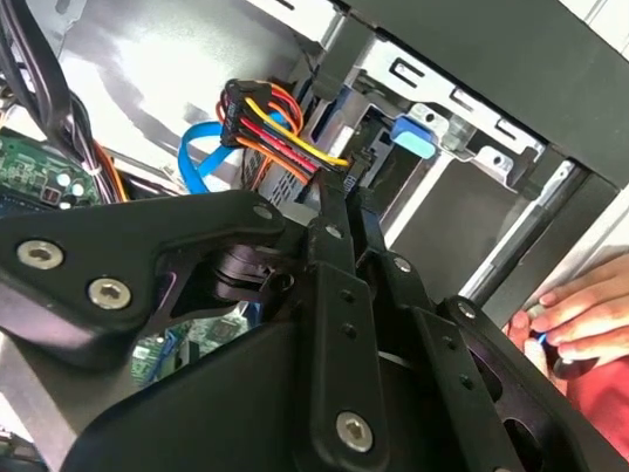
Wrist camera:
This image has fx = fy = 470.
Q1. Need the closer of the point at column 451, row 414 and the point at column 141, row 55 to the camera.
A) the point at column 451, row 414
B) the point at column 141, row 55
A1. A

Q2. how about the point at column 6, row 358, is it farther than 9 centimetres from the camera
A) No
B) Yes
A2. A

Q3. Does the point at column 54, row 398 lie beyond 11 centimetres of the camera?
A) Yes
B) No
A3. B

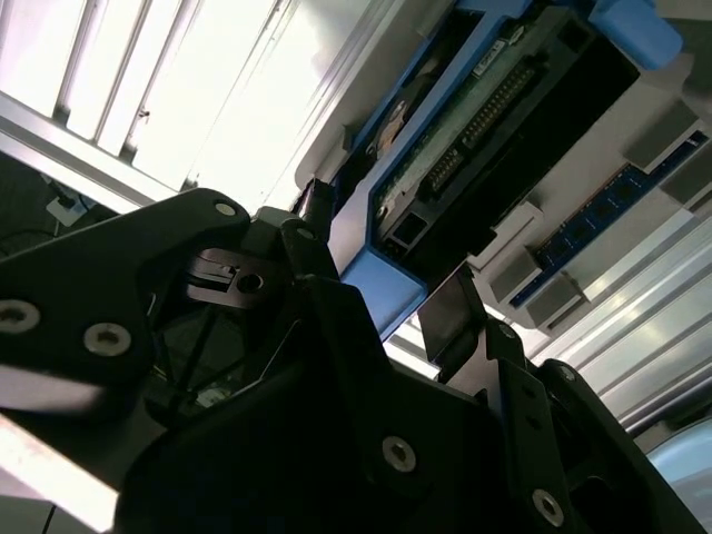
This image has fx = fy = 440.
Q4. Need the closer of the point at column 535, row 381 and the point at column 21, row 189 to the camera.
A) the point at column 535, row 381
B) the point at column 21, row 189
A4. A

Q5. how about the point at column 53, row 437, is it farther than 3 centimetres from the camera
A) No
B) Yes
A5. B

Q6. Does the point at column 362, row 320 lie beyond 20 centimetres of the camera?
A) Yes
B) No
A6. B

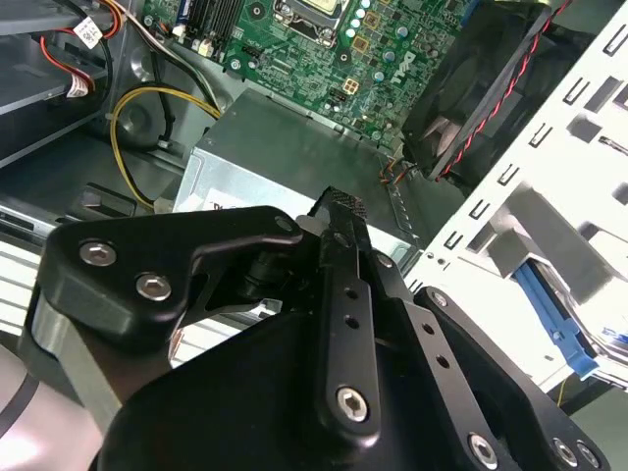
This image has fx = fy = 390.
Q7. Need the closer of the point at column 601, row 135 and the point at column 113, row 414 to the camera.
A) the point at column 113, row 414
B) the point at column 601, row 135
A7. A

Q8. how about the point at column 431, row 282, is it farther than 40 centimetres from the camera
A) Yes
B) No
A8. B

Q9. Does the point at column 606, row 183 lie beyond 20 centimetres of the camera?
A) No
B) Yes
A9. B

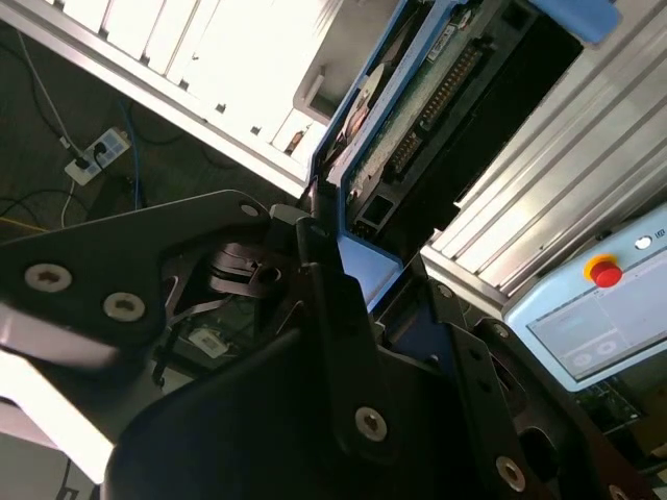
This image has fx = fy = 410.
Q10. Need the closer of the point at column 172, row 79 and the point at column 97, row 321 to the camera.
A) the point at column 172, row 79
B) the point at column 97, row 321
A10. B

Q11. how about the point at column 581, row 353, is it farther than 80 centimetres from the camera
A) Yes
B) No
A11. B

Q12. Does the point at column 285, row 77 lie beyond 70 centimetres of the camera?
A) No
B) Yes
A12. A

